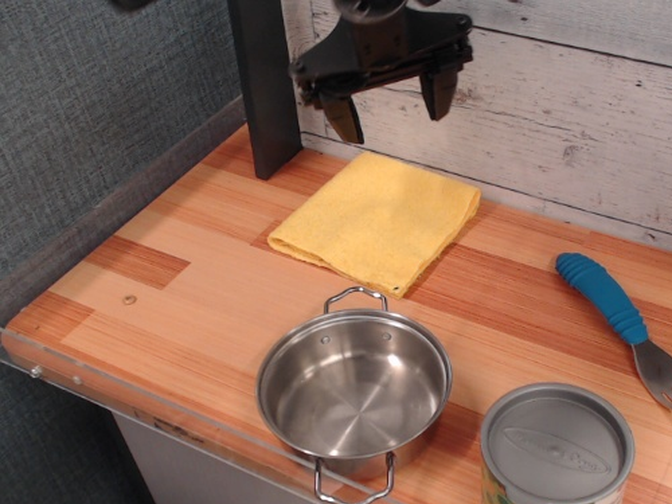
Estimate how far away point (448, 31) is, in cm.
44.8
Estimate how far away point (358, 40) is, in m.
0.420
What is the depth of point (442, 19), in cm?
45.1
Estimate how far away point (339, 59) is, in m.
0.444
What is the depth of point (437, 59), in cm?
45.9
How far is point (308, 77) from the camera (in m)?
0.441
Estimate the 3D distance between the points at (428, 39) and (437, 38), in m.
0.005
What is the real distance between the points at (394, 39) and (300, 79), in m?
0.057
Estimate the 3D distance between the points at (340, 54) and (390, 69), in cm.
2.9
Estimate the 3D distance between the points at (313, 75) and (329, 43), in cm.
2.2
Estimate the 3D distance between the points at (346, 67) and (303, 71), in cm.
2.3
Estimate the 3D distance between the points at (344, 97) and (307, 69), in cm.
2.6
